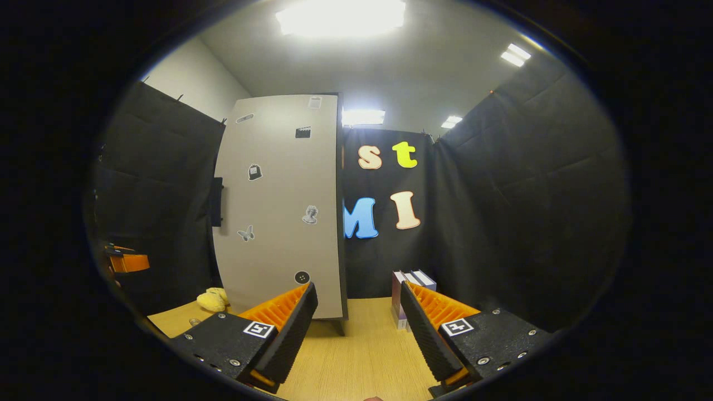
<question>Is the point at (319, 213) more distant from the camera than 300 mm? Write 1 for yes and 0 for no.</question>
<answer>1</answer>
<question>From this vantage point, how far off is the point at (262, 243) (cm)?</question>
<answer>36.7</answer>
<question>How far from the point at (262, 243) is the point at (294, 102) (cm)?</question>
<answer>45.2</answer>
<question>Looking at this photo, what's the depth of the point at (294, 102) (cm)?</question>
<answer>42.8</answer>
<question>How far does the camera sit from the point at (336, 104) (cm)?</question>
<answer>46.9</answer>
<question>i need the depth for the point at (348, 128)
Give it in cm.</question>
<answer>140.3</answer>
